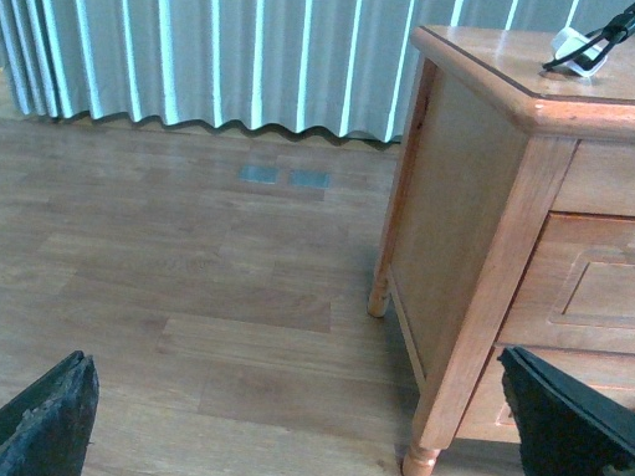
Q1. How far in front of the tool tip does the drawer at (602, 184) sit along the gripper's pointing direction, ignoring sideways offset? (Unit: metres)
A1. about 0.302 metres

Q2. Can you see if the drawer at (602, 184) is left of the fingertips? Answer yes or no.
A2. no

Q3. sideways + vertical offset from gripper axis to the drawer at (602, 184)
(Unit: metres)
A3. right 0.281 metres and down 0.071 metres

